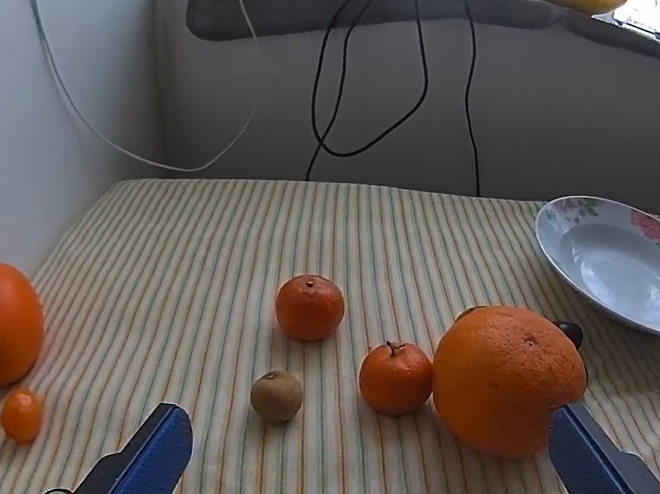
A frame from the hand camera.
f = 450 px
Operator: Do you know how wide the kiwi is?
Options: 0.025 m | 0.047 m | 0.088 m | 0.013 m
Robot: 0.025 m
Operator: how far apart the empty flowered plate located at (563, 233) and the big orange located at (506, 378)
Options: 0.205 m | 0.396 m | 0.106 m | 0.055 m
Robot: 0.205 m
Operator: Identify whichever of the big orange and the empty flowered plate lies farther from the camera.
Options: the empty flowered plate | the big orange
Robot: the empty flowered plate
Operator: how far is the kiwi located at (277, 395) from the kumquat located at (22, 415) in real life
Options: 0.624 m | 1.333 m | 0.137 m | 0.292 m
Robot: 0.137 m
